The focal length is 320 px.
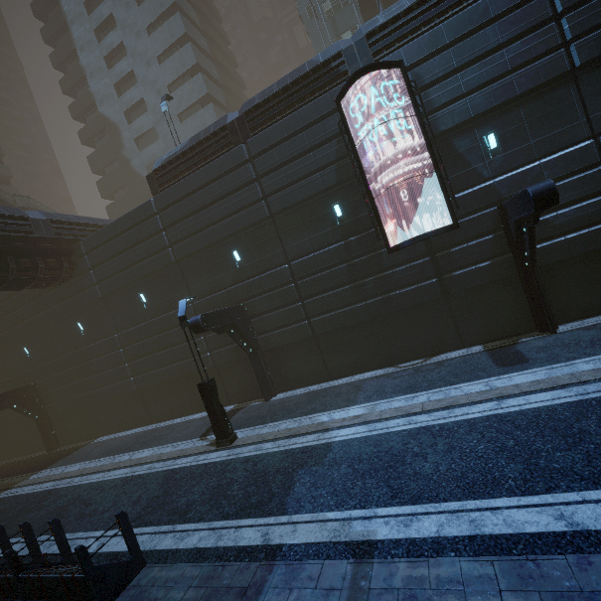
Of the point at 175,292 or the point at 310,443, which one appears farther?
the point at 175,292

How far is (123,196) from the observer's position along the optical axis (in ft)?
117

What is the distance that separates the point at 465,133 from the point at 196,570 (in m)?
15.3

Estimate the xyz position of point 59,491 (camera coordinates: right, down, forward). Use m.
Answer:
(-10.08, 7.99, 13.25)

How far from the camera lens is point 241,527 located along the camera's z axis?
6675 millimetres

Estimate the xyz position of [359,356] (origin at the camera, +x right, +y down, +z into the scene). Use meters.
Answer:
(2.71, 2.57, 14.54)

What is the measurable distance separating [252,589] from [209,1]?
54.5m

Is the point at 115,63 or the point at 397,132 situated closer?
the point at 397,132

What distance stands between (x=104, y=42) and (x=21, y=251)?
3033 centimetres

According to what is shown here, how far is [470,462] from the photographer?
6166 millimetres

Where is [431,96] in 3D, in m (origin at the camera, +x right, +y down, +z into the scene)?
(4.98, -7.69, 12.14)

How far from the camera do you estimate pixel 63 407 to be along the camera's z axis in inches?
861

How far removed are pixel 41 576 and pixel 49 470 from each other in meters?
14.5

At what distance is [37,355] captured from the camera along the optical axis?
22.4 meters

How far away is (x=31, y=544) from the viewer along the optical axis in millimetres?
7740

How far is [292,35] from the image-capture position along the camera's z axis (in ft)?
190

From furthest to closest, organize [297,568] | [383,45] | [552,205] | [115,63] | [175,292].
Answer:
[115,63]
[175,292]
[383,45]
[552,205]
[297,568]

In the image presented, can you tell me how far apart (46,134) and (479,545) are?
332 ft

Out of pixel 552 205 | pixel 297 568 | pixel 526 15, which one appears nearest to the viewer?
pixel 297 568

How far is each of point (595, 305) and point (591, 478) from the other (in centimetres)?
927

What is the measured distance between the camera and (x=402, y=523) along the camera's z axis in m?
5.29

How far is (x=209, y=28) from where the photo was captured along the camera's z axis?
36571 mm
